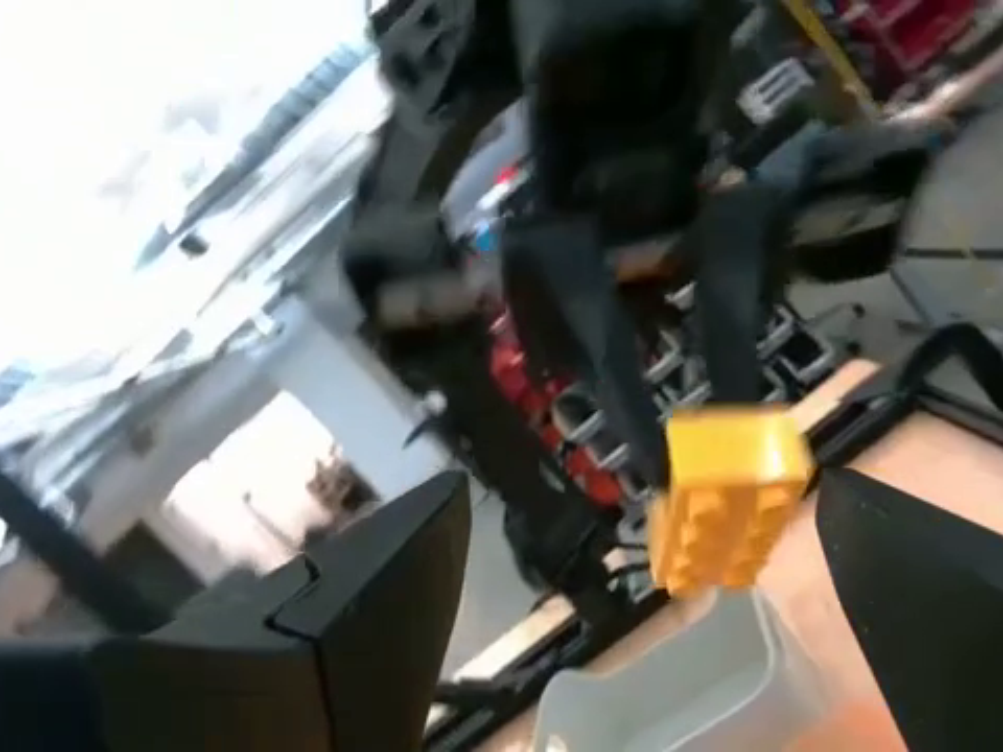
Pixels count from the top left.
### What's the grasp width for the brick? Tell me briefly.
I'd say 3.5 cm.

